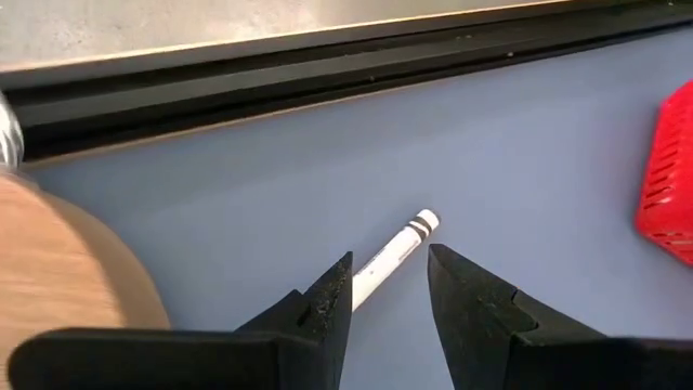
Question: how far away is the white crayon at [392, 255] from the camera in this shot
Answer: 13.1 cm

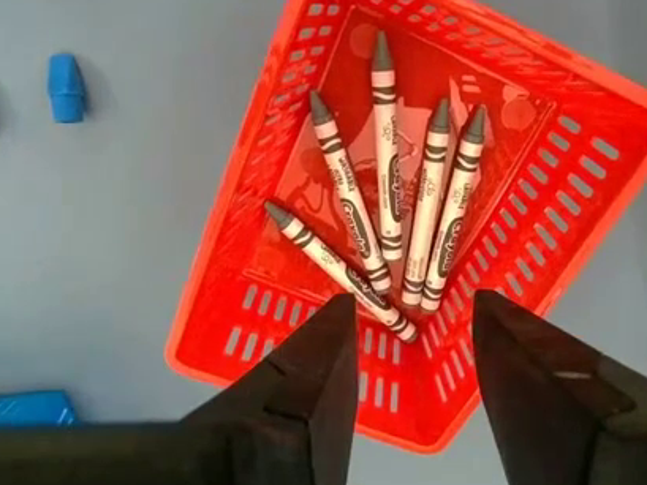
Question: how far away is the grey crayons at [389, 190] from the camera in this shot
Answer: 20.2 cm

